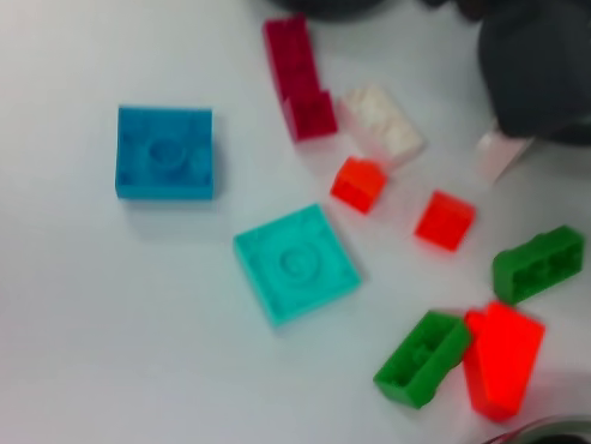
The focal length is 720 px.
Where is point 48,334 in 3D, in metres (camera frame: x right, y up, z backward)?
(-0.076, -0.035, -0.226)

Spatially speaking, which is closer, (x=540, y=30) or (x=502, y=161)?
(x=540, y=30)

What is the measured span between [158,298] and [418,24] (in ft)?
0.497

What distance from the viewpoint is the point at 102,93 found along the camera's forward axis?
26.3cm

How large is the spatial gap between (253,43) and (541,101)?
13.1 cm

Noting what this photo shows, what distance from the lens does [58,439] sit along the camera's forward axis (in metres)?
0.214

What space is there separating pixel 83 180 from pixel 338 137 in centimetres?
9.2

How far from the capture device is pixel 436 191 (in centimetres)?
25.0

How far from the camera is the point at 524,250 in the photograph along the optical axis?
24.2cm

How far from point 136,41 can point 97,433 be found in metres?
0.142

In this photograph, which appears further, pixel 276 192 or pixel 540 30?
pixel 276 192

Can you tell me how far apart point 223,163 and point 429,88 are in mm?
86

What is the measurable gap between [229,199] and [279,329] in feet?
0.161

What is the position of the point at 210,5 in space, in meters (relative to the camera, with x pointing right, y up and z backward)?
(-0.033, 0.084, -0.284)

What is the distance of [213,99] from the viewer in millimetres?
268

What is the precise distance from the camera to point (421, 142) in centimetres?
25.9

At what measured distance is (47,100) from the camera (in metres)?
0.259

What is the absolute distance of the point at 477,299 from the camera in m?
0.248

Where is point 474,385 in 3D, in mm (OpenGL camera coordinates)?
(57, -52, -232)

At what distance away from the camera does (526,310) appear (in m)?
0.248
